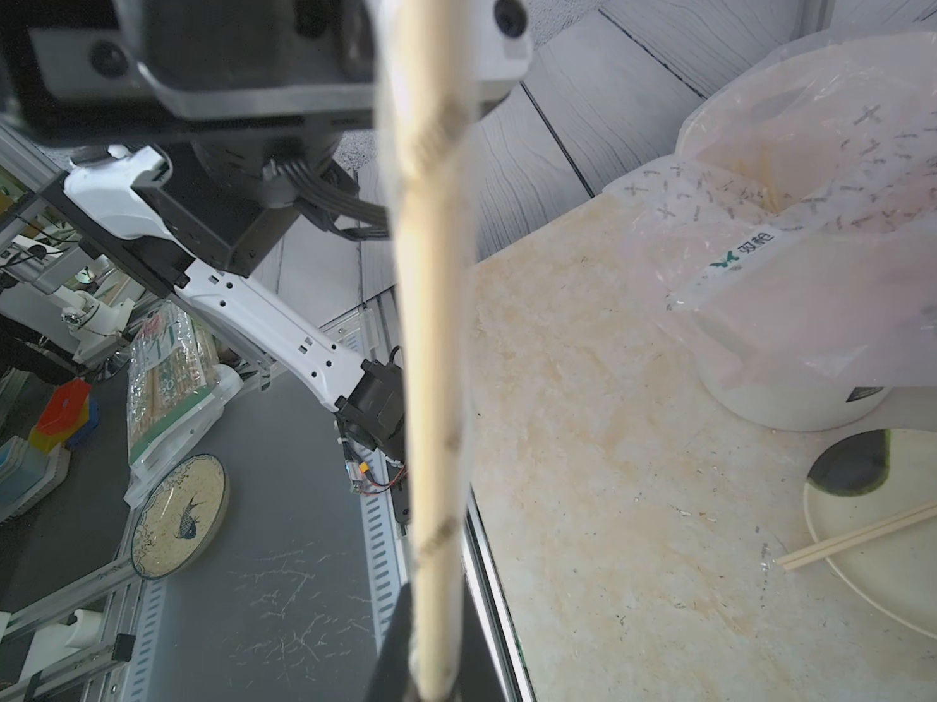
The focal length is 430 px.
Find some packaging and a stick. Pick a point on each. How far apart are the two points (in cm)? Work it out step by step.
Packaging: pixel (843, 230), depth ≈ 23.0 cm
Stick: pixel (884, 526), depth ≈ 32.6 cm
Gap in the image plane ≈ 22.5 cm
Depth gap = 32.6 − 23.0 = 9.6 cm
Straight-line distance = √(gap in the image plane² + depth gap²) = √(22.5² + 9.6²) = 24.5 cm
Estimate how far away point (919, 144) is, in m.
0.245
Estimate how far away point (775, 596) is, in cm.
34.2
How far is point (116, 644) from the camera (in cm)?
57.0
